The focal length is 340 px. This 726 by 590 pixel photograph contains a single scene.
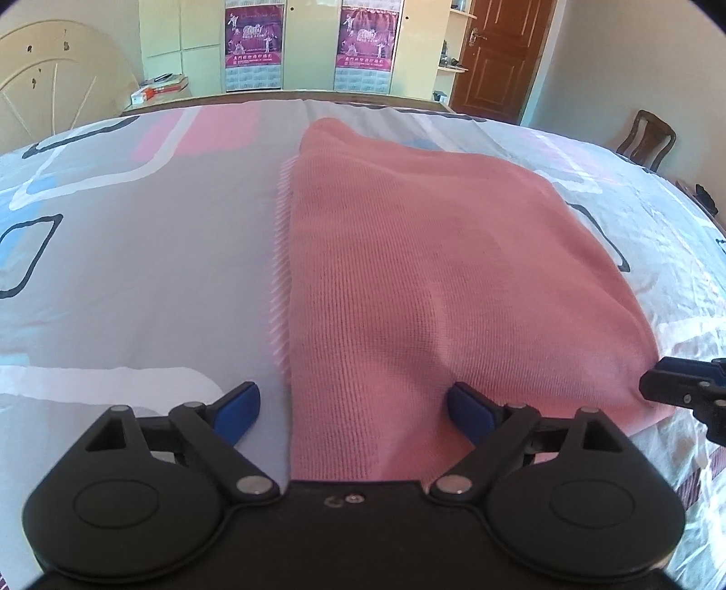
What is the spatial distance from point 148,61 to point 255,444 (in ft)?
8.569

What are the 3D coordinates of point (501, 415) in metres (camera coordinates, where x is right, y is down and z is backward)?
(0.048, 0.036, -0.100)

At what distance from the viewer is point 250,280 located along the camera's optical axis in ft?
0.643

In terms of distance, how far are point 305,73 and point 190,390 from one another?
7.848ft

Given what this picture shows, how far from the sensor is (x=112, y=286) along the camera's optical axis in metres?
0.183

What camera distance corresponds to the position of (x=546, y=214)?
234 mm

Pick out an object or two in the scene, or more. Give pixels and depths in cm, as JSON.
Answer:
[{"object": "soft pink knitted garment", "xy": [431, 272], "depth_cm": 16.1}]

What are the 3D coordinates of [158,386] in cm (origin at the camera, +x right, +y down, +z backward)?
(-9.9, 4.0, -14.6)

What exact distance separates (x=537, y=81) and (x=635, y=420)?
3548mm

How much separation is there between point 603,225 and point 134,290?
0.445 m

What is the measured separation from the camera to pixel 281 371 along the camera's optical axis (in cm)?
16.1

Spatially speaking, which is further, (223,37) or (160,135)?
(223,37)

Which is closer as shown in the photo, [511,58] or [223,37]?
[223,37]

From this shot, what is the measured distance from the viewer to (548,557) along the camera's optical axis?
0.120ft

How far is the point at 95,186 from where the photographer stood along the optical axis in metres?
0.256

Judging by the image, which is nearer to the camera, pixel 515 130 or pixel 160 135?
pixel 160 135

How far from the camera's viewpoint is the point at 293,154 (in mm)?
306

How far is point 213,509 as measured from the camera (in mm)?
50
